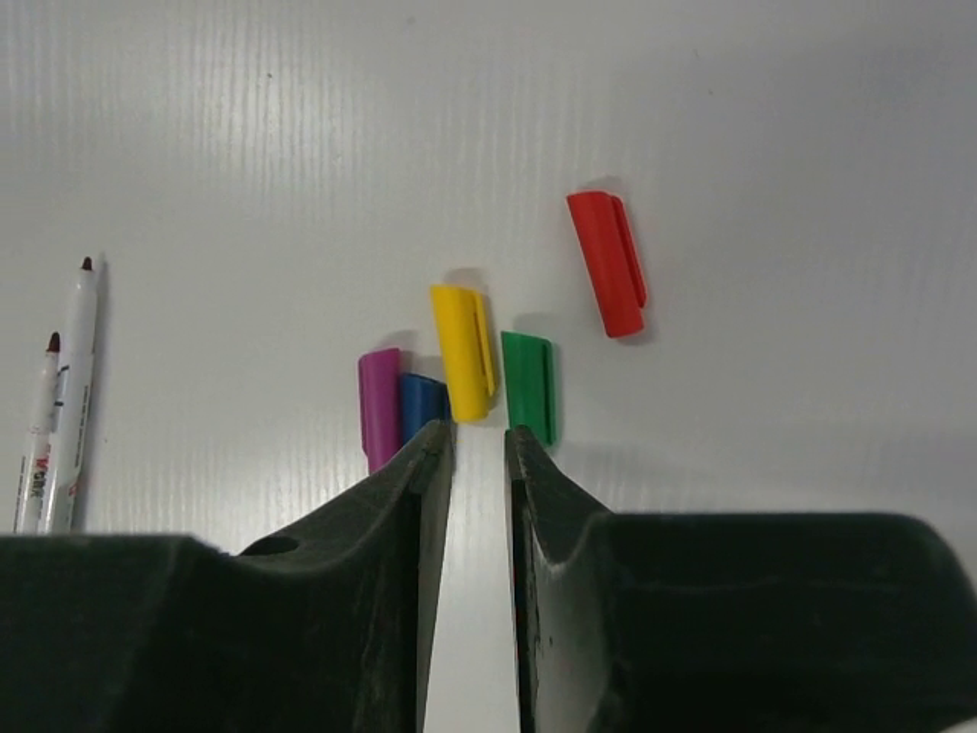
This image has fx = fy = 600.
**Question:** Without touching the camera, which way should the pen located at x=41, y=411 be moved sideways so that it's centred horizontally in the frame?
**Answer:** right

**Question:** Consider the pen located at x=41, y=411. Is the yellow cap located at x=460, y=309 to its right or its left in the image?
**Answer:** right

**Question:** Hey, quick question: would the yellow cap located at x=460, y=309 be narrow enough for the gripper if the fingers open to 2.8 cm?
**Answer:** yes

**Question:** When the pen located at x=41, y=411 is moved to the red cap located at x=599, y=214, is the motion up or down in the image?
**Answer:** up

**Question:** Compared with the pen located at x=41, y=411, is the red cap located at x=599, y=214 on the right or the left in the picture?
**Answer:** right

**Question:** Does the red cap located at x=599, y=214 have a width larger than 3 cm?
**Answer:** no

